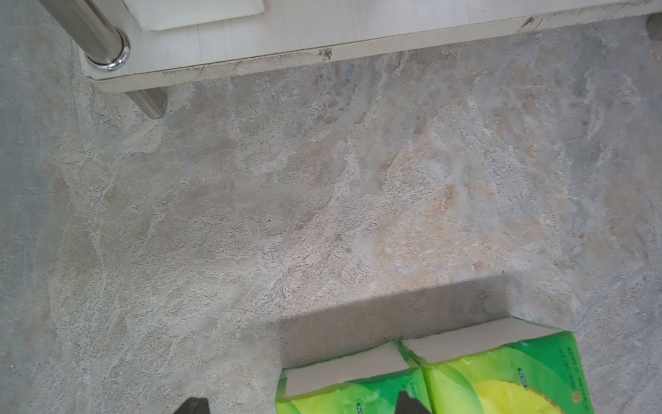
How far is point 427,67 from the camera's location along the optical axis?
0.28m

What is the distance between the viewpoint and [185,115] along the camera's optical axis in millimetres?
259

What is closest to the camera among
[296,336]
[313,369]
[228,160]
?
[313,369]

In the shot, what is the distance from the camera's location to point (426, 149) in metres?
0.27

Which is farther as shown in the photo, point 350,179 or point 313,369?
point 350,179

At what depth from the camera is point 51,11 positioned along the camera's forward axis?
6.21 inches

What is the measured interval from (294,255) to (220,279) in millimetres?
64

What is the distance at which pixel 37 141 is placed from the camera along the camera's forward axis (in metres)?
0.24

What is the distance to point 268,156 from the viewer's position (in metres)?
0.26

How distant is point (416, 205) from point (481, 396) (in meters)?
0.14

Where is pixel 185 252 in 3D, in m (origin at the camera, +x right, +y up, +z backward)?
(-0.122, -0.037, -0.238)

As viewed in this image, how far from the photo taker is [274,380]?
0.743 ft

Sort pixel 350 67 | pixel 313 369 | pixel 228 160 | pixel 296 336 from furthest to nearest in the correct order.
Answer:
pixel 350 67 > pixel 228 160 > pixel 296 336 > pixel 313 369

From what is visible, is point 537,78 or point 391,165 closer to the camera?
point 391,165

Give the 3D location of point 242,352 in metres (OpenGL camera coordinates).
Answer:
(-0.072, -0.111, -0.228)

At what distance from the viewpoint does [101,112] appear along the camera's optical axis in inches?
10.00

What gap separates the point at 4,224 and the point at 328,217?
10.90 inches

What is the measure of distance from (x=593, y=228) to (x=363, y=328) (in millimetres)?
208

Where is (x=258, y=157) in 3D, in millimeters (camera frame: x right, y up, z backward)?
(-63, 38, -257)

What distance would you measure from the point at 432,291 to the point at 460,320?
0.102 ft

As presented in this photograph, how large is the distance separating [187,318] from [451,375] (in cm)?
19.8

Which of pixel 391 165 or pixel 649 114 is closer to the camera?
pixel 391 165

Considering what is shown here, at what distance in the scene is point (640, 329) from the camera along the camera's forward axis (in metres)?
0.26
